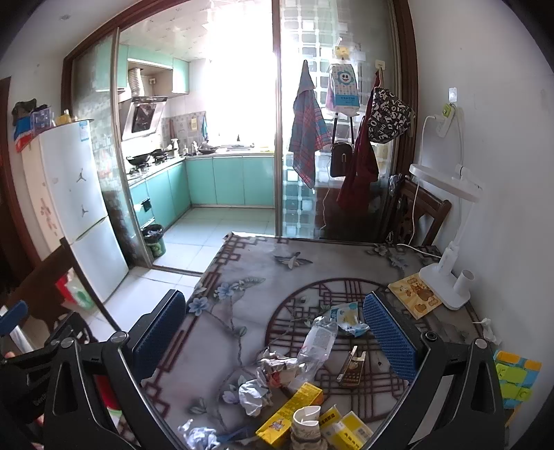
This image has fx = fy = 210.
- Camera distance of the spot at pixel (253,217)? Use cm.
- 266.9 cm
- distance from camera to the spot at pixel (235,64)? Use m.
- 2.419 m
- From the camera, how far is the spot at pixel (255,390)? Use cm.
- 28.9 cm
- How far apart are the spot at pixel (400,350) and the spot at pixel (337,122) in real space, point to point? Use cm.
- 115.2 cm
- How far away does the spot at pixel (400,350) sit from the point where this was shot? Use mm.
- 68 mm
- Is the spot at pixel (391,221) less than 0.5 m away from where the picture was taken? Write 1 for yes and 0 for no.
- 0
